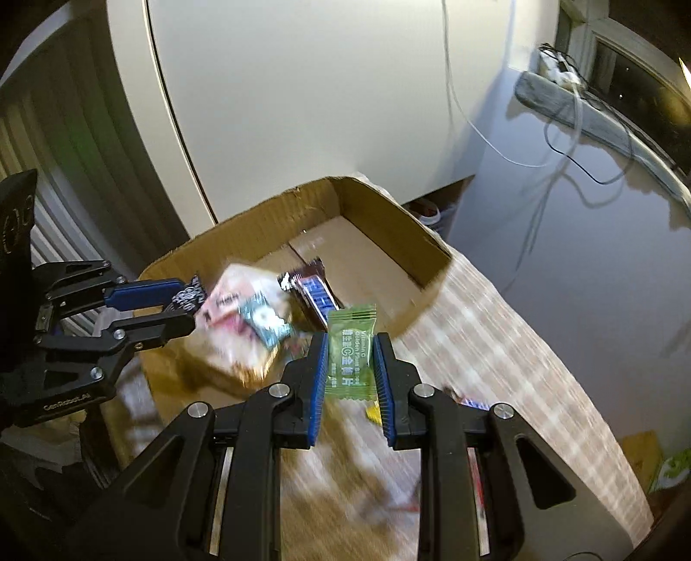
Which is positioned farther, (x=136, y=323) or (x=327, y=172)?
(x=327, y=172)

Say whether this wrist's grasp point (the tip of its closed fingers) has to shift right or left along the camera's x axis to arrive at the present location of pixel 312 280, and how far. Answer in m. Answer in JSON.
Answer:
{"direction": "left", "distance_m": 0.029}

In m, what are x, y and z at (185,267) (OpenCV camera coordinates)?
(-0.164, -0.005, 0.233)

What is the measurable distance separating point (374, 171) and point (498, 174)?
369mm

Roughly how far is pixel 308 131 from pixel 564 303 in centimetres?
69.6

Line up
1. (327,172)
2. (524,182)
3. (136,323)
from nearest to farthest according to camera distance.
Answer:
(136,323) < (327,172) < (524,182)

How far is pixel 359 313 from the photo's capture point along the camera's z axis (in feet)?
0.427

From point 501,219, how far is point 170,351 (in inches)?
29.41

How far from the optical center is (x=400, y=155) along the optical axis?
1.449 feet

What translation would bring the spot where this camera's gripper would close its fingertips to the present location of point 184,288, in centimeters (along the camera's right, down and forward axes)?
(-10.8, -2.6, 2.2)

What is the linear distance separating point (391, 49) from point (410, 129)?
0.155 metres

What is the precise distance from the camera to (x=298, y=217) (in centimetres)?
29.4

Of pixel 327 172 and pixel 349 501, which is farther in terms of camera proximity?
pixel 327 172

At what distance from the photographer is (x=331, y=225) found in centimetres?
31.7

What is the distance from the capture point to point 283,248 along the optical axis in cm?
29.7

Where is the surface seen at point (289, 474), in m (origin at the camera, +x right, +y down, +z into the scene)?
(-0.046, 0.158, 0.161)

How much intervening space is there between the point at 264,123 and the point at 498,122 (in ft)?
1.754

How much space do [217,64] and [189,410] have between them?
0.299 metres

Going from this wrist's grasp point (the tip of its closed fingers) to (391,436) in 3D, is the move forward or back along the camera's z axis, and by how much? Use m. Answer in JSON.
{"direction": "back", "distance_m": 0.062}

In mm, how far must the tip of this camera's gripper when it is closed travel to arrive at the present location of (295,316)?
95

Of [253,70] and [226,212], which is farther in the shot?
[226,212]

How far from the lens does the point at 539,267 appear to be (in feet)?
1.840

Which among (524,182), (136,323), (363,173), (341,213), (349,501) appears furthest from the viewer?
(524,182)

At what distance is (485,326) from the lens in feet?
0.775

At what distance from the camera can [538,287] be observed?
58.4cm

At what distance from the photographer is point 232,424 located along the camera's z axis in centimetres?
6.5

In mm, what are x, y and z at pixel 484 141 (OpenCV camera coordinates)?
(341, -326, 542)
